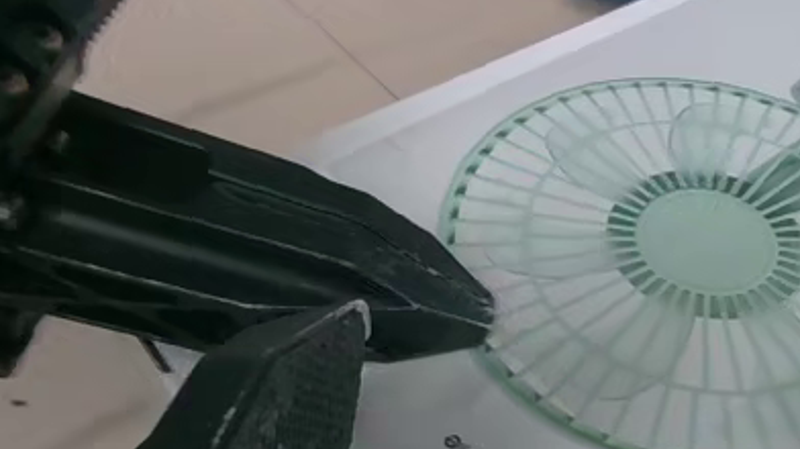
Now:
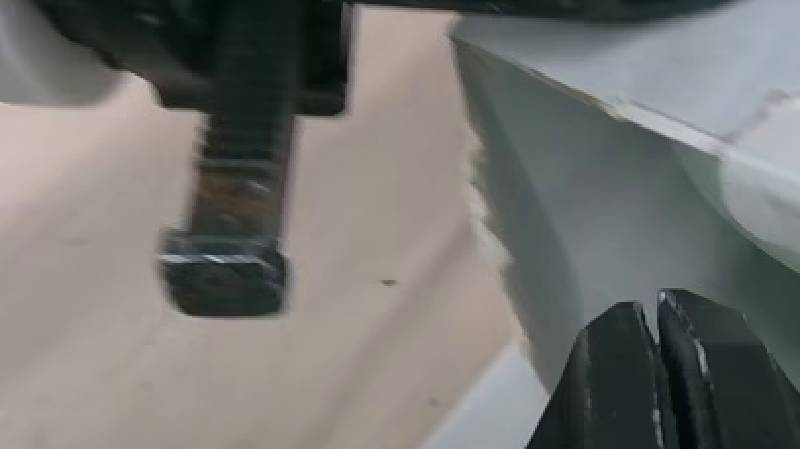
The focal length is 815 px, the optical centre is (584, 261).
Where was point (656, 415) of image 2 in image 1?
on the gripper
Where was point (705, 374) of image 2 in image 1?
on the gripper
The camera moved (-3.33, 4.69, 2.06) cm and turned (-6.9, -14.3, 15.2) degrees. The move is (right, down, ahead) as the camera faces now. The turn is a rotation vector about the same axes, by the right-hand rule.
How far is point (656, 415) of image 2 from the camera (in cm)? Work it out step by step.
Same point in image 1: it moves with the camera, so can't triangulate
Depth: about 7.0 cm
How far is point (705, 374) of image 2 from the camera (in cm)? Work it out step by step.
Same point in image 1: it moves with the camera, so can't triangulate
Depth: about 7.3 cm
